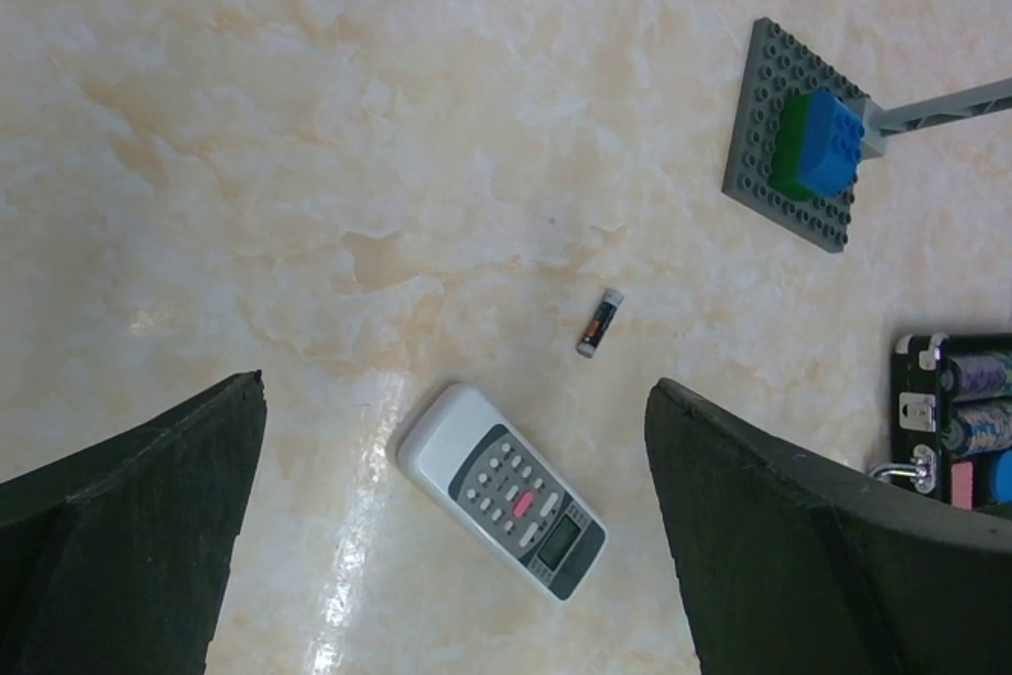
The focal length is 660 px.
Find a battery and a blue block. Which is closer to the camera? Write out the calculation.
Battery: at (599, 321), depth ≈ 37.6 cm
Blue block: at (830, 142), depth ≈ 41.4 cm
Depths: 37.6 < 41.4
Closer: battery
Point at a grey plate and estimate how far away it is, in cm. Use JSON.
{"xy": [766, 114], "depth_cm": 44.4}
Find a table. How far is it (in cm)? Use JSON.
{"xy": [98, 128], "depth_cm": 26.2}
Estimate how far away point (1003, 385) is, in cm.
52.5
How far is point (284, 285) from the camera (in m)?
0.298
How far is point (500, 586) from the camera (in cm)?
35.2
